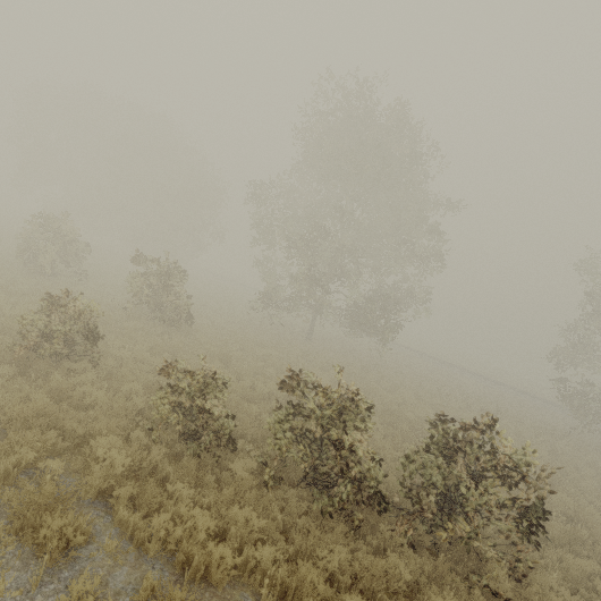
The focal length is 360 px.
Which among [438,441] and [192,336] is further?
[192,336]

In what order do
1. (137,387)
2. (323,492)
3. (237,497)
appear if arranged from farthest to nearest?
(137,387), (323,492), (237,497)

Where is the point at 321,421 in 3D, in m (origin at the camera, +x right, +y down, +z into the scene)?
(0.38, 2.33, 7.06)

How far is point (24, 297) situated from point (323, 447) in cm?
1346

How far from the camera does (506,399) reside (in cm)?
3130

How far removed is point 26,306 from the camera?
40.9 feet

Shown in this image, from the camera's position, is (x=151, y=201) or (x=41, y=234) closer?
(x=41, y=234)

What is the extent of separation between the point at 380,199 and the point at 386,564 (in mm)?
24749

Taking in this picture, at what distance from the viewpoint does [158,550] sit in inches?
208

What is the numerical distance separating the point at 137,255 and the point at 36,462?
11.6 m

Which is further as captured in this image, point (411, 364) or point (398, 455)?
point (411, 364)

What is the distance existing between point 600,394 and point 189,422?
28.3 metres

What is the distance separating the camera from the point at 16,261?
57.7 ft

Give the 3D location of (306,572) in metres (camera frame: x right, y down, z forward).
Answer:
(0.08, 4.14, 5.59)

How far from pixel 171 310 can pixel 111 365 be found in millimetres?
4906

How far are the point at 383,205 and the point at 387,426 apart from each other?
17563 mm

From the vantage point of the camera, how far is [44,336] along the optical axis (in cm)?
974

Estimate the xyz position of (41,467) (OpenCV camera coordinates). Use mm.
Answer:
(-4556, 2931, 6148)

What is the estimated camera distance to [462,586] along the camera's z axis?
6.80 metres

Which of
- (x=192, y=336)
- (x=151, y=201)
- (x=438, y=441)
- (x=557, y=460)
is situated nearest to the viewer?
(x=438, y=441)

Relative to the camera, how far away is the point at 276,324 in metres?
28.4
